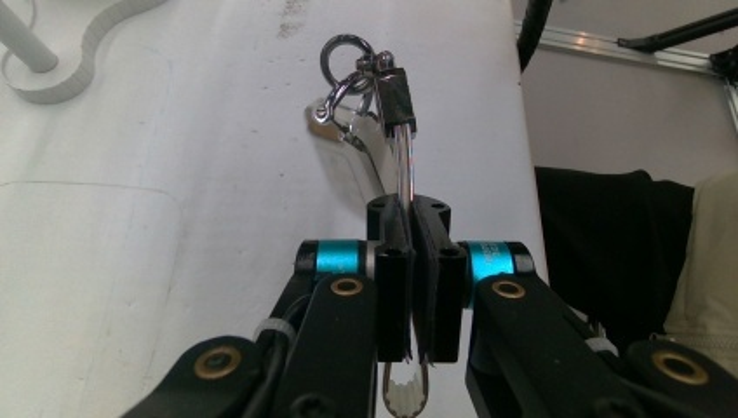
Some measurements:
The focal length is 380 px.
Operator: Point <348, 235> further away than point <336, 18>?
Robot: No.
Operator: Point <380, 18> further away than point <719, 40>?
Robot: No.
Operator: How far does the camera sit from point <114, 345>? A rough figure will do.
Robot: 0.24 m.
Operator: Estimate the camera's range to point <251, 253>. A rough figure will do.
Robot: 0.27 m.
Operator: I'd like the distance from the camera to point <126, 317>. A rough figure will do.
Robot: 0.24 m.
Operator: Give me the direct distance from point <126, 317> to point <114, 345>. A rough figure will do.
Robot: 0.02 m.
